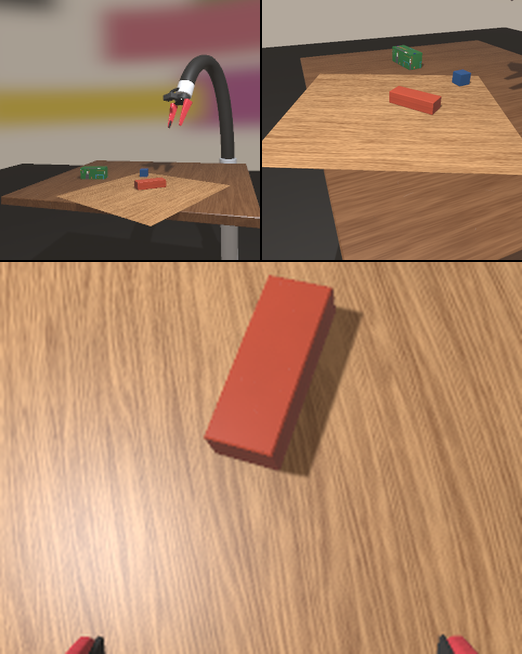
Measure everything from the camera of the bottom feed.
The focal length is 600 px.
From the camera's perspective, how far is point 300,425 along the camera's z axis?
36.0 centimetres

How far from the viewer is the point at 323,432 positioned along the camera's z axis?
1.169ft

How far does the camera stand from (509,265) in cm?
37.1

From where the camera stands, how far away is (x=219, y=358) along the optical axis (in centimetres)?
38.5
